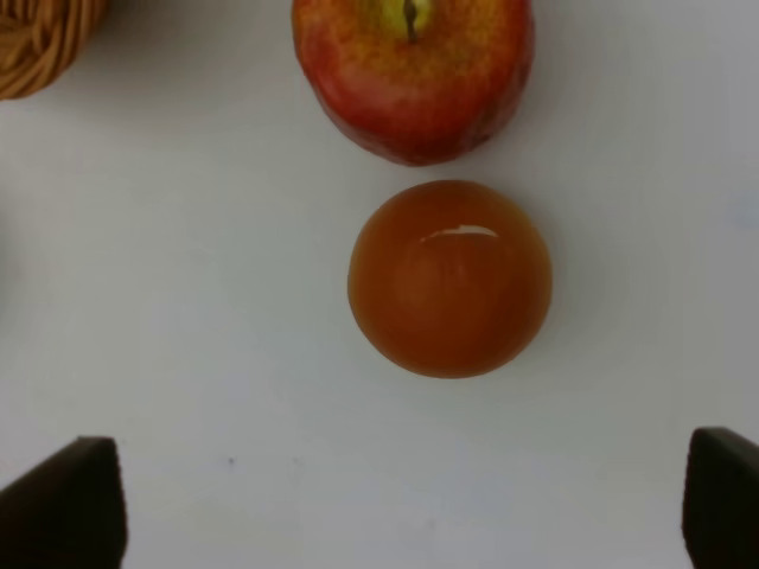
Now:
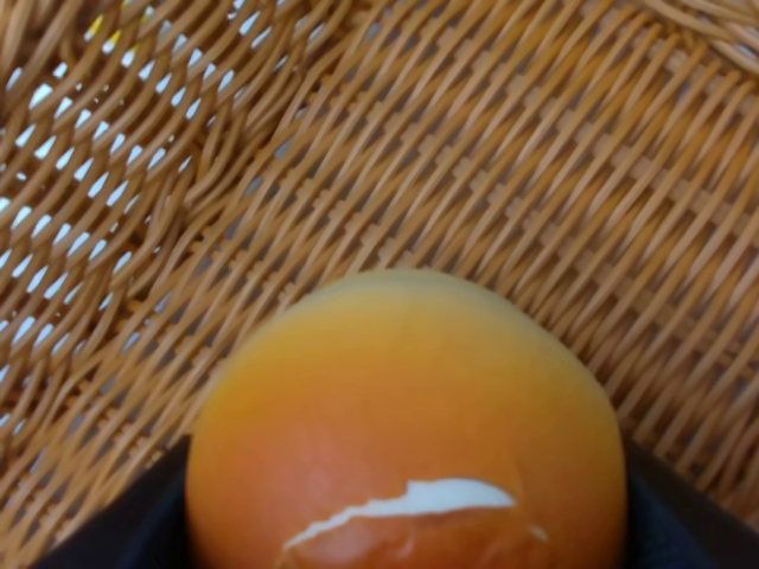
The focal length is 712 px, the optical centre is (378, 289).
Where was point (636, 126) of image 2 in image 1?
out of view
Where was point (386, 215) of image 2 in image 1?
out of view
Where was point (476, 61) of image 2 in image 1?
out of view
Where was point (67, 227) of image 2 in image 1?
out of view
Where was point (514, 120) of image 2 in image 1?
out of view
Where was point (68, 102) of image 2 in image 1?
out of view
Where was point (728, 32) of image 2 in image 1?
out of view
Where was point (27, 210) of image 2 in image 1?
out of view
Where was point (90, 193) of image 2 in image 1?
out of view
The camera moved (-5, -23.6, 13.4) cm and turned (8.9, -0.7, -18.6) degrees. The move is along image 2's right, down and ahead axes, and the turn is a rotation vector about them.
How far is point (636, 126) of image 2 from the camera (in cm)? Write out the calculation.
In image 1: out of view, so can't triangulate
Estimated depth ≈ 16.1 cm
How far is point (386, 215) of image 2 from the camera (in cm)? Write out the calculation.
In image 1: out of view, so can't triangulate
Estimated depth ≈ 16.6 cm
